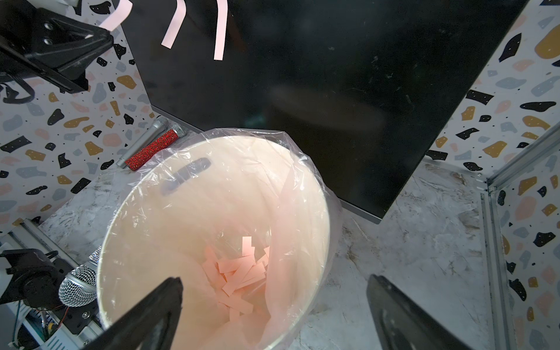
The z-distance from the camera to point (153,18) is 353 mm.
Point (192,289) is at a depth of 295 mm.
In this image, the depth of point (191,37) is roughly 328 mm.
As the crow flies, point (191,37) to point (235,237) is 349 mm.
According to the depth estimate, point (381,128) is 245 mm from the camera.
